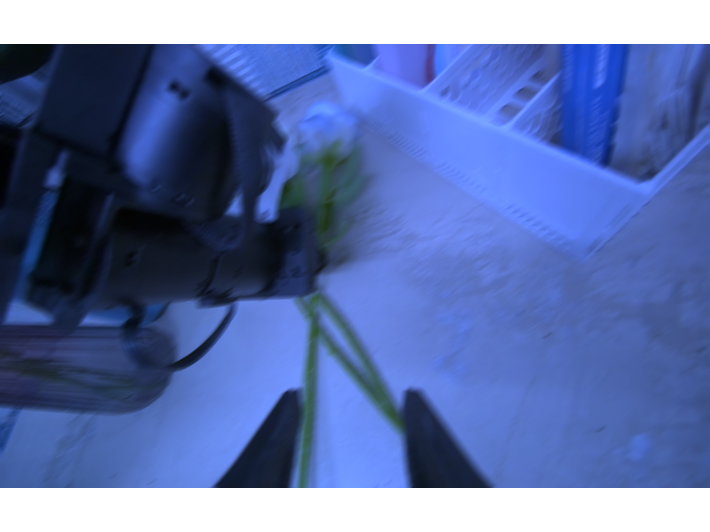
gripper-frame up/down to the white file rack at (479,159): 0.067 metres up.
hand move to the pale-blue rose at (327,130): 0.032 metres left; 0.088 metres up; 0.269 metres forward.
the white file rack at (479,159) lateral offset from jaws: 0.108 metres right.
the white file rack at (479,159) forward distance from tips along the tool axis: 0.166 metres.
